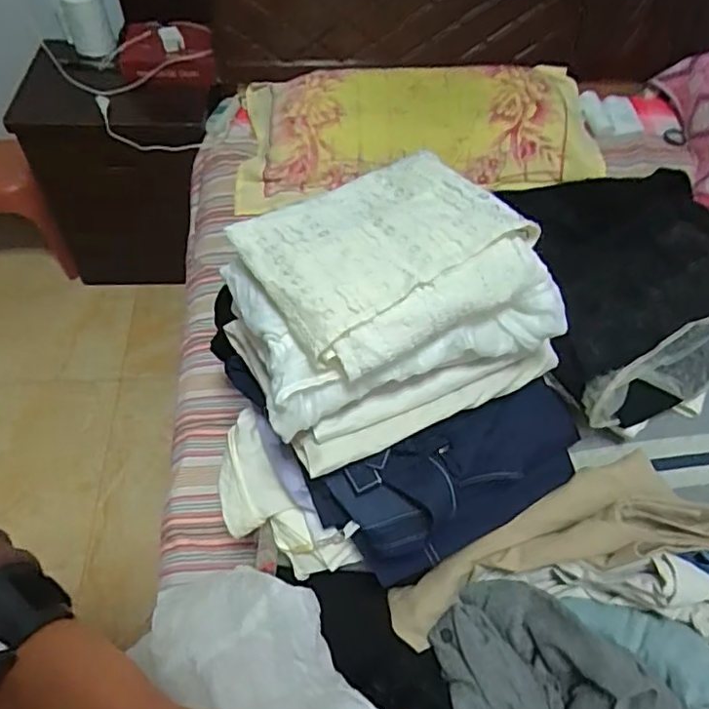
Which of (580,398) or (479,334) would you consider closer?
(479,334)

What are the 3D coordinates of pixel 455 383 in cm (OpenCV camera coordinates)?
(8.6, 2.5, 52.3)

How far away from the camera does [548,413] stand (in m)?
0.589

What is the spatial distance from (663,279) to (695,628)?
0.320m

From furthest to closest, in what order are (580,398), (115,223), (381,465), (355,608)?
(115,223), (355,608), (580,398), (381,465)

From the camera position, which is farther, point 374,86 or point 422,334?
point 374,86

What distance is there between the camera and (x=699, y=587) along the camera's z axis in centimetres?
49.6

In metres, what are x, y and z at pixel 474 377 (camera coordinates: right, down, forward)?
(0.102, 0.020, 0.525)

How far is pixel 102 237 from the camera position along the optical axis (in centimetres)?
165.4

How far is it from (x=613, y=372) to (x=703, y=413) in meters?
0.143

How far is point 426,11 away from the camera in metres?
1.278

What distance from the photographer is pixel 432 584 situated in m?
0.592

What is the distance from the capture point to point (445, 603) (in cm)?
58.1

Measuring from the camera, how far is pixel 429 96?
1.264m

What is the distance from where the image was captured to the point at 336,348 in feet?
1.412

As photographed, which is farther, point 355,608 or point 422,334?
point 355,608

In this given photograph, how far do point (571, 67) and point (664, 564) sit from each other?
1225 millimetres

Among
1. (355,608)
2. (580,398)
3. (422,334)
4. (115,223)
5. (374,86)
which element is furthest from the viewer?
(115,223)

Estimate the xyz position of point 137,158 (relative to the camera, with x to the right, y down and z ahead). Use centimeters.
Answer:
(-48.4, -43.8, 139.4)

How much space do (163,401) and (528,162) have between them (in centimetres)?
97.1

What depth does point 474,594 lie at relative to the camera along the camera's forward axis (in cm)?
58.8

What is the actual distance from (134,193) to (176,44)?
0.352 metres

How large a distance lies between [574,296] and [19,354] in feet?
4.686
